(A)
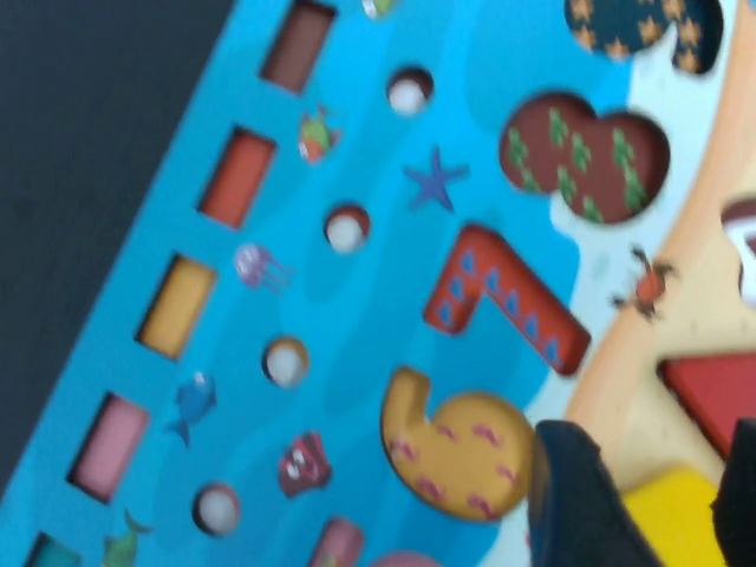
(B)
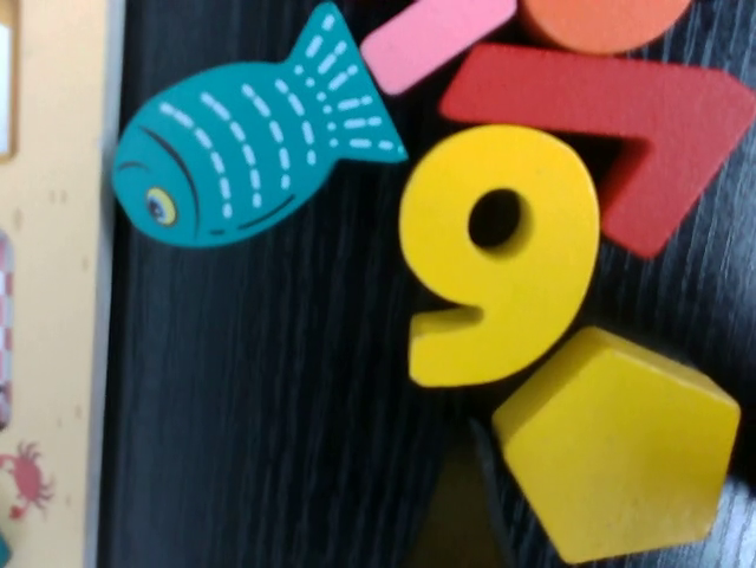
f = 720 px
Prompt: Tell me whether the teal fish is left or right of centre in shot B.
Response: Left

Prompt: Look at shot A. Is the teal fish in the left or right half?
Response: Left

